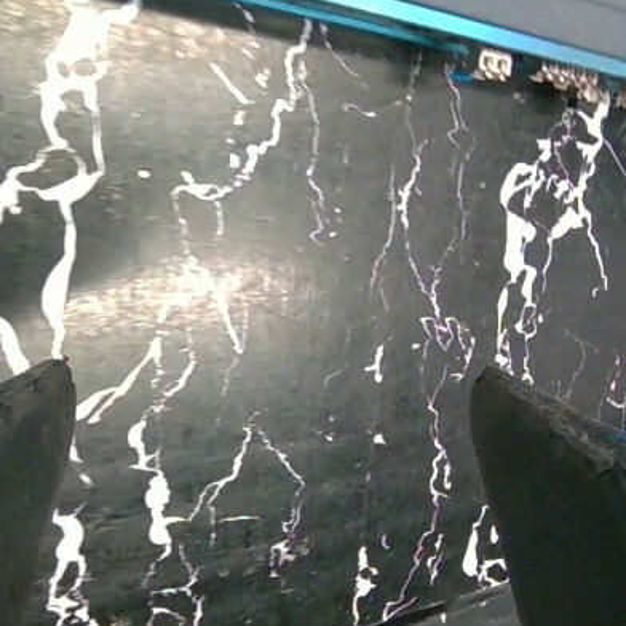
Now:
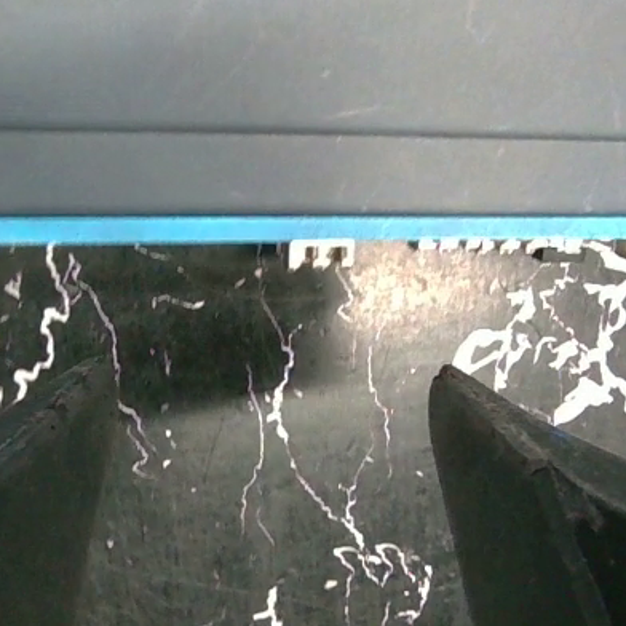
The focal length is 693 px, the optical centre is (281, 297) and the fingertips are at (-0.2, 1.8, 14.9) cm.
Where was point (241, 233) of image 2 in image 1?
[475, 34]
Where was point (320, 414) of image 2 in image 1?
[427, 211]
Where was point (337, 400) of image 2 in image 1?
[439, 200]
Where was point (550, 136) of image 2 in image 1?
[620, 9]
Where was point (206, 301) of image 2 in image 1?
[376, 111]
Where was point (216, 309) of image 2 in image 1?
[381, 119]
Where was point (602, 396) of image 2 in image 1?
[578, 222]
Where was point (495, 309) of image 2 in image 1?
[530, 149]
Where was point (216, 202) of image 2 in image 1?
[468, 9]
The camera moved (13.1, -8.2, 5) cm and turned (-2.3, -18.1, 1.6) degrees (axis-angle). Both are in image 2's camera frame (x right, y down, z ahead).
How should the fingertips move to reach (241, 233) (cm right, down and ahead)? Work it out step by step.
Same point in image 1: (475, 34)
Lens distortion: small
With the camera's turn undone = (475, 34) rotated by (2.3, 18.1, -1.6) degrees = (741, -53)
Parallax in x = 741 - 241 = 500 px
Pixels from centre = 741 - 281 = 460 px
Depth = (focal length * move right - pixels from centre * move ahead) / parallax = (693 * 13.1 - 460 * 5) / 500 = (9078.3 - 2300) / 500 = 6778.3 / 500 = 13.6 cm
Right of the camera = (x - centre x) * depth / focal length = (241 - 281) * 13.6 / 693 = -0.8 cm
Down from the camera = (y - centre y) * depth / focal length = (233 - 297) * 13.6 / 693 = -1.3 cm
Offset = (right, down, depth) - fingertips = (-0.8, -1.3, 13.6) - (-0.2, 1.8, 14.9) = (-0.6, -3.1, -1.3) cm
Between the fingers? no
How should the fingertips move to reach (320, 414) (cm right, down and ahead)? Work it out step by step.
Same point in image 1: (427, 211)
Lens distortion: small
With the camera's turn undone = (427, 211) rotated by (2.3, 18.1, -1.6) degrees = (680, 161)
Parallax in x = 680 - 320 = 360 px
Pixels from centre = 680 - 281 = 399 px
Depth = (focal length * move right - pixels from centre * move ahead) / parallax = (693 * 13.1 - 399 * 5) / 360 = (9078.3 - 1995) / 360 = 7083.3 / 360 = 19.7 cm
Right of the camera = (x - centre x) * depth / focal length = (320 - 281) * 19.7 / 693 = 1.1 cm
Down from the camera = (y - centre y) * depth / focal length = (414 - 297) * 19.7 / 693 = 3.3 cm
Offset = (right, down, depth) - fingertips = (1.1, 3.3, 19.7) - (-0.2, 1.8, 14.9) = (1.3, 1.5, 4.8) cm
Between the fingers? no
